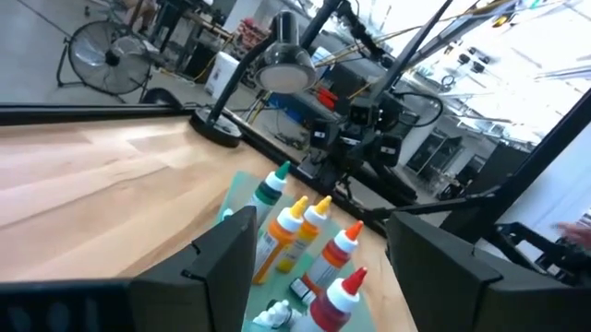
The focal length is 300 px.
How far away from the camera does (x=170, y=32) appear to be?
9.868 feet

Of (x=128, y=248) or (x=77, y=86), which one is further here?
(x=77, y=86)

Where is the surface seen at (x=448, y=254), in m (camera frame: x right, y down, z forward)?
(0.036, 0.021, 0.071)

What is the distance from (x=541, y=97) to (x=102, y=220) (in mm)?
4456

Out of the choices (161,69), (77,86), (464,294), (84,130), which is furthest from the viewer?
(161,69)

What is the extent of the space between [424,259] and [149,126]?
45.5 cm

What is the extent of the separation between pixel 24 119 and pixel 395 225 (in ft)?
1.341

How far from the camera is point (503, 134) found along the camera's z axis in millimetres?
3673

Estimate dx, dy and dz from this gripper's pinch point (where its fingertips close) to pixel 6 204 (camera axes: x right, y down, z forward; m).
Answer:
(-0.243, 0.009, 0.127)

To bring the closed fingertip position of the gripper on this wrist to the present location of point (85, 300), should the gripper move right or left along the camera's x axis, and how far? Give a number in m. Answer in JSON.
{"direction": "left", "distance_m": 0.035}

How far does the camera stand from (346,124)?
0.595 metres

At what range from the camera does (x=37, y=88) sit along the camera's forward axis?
177.1cm

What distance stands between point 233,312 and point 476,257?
2.42 inches

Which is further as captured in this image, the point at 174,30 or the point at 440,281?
the point at 174,30

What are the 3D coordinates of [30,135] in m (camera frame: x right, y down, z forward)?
(-0.280, -0.035, 0.309)

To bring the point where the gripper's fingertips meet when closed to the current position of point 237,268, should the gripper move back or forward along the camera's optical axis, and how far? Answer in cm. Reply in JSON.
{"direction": "back", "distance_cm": 3.2}

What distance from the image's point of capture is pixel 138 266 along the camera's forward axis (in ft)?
0.820

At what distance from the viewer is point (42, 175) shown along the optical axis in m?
0.276

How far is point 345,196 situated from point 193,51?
3080mm

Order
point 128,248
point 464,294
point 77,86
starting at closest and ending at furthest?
point 464,294 → point 128,248 → point 77,86

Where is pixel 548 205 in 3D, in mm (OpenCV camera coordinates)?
(2619, 380, 3085)

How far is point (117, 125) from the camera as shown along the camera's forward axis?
0.405 meters

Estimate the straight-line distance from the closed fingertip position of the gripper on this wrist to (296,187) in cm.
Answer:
43.1

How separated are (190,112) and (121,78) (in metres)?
1.617

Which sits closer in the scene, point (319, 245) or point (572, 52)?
point (319, 245)

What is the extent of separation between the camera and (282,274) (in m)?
0.331

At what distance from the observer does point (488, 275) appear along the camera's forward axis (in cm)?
6.2
